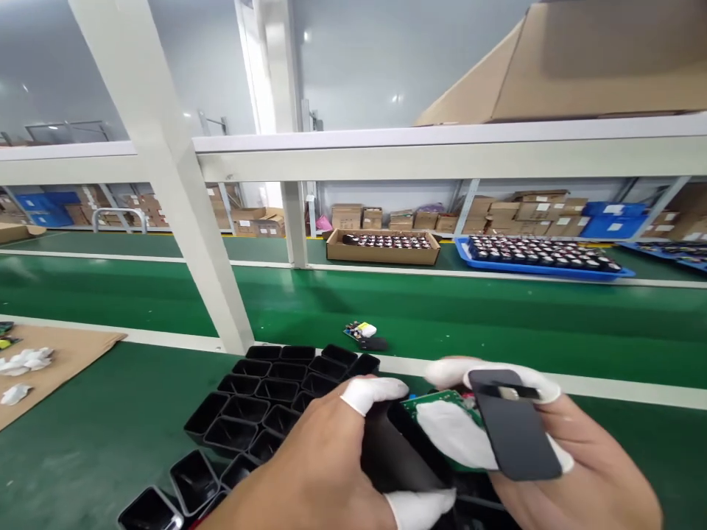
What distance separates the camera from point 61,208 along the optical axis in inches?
126.23

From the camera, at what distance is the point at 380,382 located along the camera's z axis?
0.537 ft

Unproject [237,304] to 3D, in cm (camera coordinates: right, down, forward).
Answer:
(-19.2, 8.6, 35.9)

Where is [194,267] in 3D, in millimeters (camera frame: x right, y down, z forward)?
(-219, 4, 291)

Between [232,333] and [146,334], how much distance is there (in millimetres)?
256

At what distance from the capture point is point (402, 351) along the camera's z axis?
462 millimetres

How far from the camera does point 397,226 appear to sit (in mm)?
3167

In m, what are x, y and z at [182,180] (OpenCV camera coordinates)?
(-0.185, -0.121, 0.225)

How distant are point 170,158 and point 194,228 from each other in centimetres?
9.8

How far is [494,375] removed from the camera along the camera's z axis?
13.5 cm

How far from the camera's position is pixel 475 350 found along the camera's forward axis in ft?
1.587

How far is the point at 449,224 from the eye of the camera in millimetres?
3376

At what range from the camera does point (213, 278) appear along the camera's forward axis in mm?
303

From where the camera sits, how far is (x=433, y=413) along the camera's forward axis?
15.2 centimetres

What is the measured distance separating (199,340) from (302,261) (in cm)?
44.7

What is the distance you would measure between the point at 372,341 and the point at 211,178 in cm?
45.1
